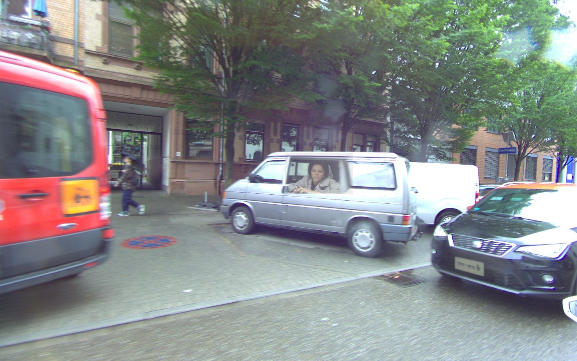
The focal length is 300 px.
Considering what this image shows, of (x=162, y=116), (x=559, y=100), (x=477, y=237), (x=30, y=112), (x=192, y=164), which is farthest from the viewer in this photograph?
(x=559, y=100)

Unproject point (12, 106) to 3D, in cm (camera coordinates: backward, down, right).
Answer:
(-271, -67, -255)

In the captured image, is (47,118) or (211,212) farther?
(211,212)

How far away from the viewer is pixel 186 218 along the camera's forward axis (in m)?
7.99

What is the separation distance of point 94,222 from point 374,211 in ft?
14.5

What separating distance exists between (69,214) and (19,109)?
1.06 metres

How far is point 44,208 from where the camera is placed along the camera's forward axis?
291 centimetres

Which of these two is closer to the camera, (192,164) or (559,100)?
(192,164)

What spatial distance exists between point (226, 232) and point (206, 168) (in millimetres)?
7102

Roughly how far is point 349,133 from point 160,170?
35.3 feet

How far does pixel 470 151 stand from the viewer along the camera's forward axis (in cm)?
2451

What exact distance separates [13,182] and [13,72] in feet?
3.16

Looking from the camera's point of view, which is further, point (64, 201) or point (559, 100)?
point (559, 100)

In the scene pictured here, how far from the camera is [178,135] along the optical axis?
506 inches

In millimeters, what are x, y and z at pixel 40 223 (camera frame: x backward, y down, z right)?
(-2867, 382, -2428)

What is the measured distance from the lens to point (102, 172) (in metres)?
3.51

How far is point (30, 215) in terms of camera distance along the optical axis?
111 inches

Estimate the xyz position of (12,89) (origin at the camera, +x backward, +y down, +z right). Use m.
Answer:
(-2.71, -0.82, -2.54)

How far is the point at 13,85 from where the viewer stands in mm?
2772

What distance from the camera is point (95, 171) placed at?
3358mm

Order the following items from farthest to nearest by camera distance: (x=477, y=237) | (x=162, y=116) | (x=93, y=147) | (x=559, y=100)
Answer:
1. (x=559, y=100)
2. (x=162, y=116)
3. (x=477, y=237)
4. (x=93, y=147)

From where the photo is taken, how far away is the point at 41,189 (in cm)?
289

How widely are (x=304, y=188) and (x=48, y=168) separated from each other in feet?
14.0
